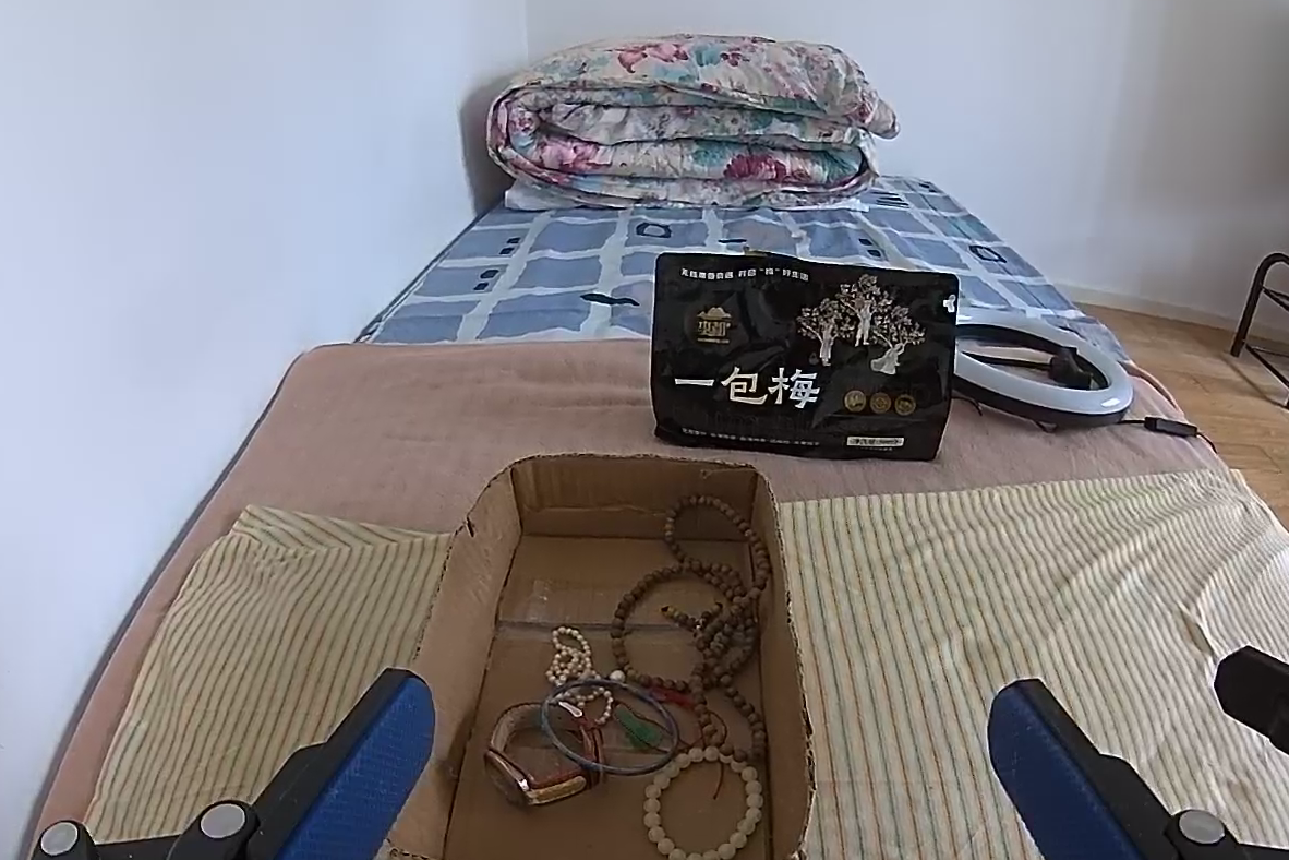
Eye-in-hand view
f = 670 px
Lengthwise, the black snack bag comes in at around 233 millimetres.
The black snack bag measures 150 millimetres across.
